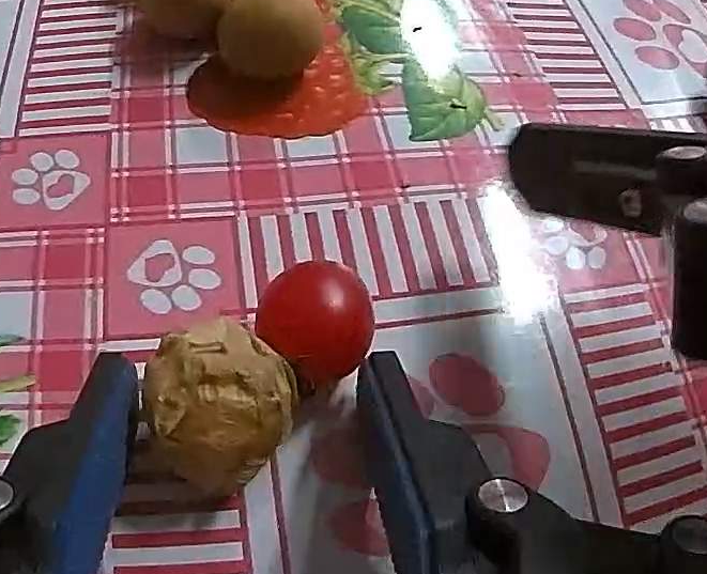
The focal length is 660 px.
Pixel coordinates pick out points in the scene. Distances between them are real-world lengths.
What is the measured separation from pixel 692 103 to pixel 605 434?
124mm

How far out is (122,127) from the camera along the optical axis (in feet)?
0.52

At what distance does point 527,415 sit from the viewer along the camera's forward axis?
0.14 m

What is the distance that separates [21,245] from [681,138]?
0.14 meters

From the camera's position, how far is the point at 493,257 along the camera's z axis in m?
0.16

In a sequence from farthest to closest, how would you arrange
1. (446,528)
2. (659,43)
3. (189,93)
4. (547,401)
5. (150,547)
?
(659,43) > (189,93) > (547,401) > (150,547) > (446,528)

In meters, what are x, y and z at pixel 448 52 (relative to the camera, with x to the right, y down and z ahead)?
(0.030, -0.069, 0.188)

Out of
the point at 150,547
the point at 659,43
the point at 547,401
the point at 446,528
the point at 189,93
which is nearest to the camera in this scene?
the point at 446,528

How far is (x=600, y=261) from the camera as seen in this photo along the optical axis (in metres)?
0.16

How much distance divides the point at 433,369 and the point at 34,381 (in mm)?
83

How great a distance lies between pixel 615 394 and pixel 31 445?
0.395ft

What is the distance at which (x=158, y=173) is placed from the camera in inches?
5.99

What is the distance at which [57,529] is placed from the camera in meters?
0.07

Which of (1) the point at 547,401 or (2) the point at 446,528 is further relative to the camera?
(1) the point at 547,401

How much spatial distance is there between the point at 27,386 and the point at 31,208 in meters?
0.04

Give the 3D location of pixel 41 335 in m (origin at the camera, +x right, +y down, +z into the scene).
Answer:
(-0.065, 0.012, 0.128)

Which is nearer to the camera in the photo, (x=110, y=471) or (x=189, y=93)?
(x=110, y=471)

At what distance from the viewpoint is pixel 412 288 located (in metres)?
0.15

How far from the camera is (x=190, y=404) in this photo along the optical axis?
10.3 cm

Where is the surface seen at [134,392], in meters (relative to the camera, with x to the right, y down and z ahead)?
(-0.039, 0.020, 0.114)

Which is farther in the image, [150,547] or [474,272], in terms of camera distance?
[474,272]

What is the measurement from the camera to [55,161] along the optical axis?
0.15m

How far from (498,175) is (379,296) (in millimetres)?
49
